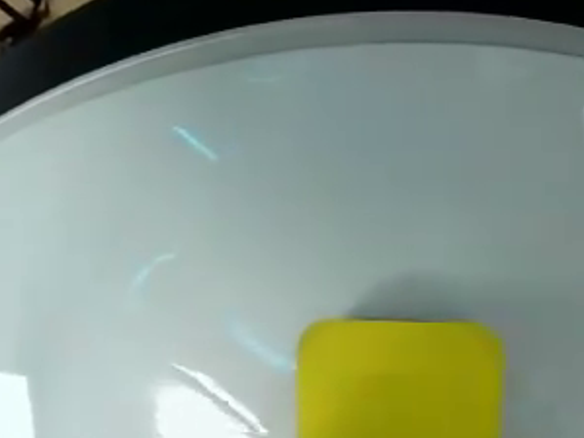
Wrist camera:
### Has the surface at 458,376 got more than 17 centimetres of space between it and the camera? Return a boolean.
False

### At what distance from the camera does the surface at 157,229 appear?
14.1 centimetres

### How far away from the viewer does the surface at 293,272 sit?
12.5 centimetres

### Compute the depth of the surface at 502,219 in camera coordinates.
11.2 centimetres

